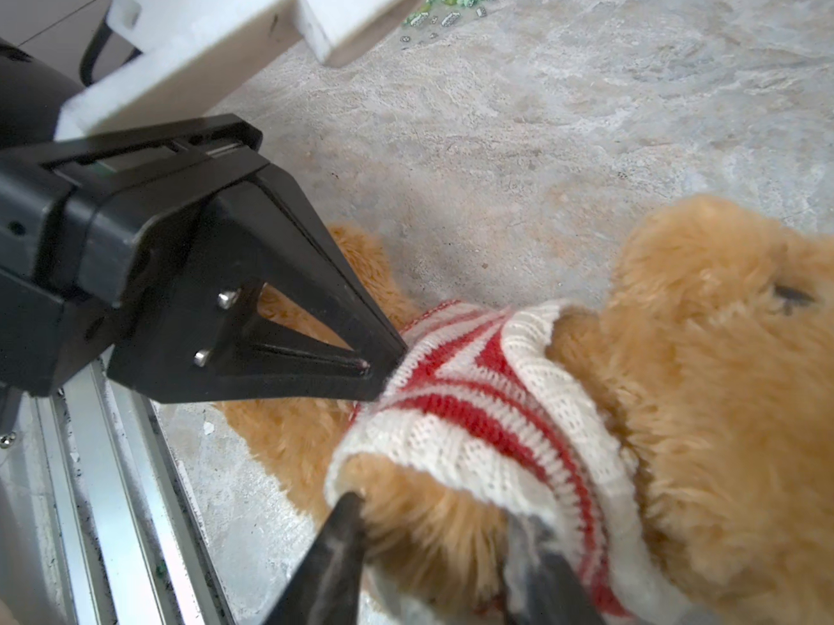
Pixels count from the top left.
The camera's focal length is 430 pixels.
My fingers need to get to the striped red-and-white knit sweater at column 482, row 415. Left or right, up or down, forward or back, by how much each (cm)? Roughly is fine. Right by 1 cm, up by 2 cm, forward by 1 cm
For the teddy bear at column 818, row 384, what's the left/right correction for the gripper (cm)? Roughly is fine. Right by 9 cm
Range to the teddy bear at column 818, row 384 (cm)? Roughly is fine. Approximately 10 cm
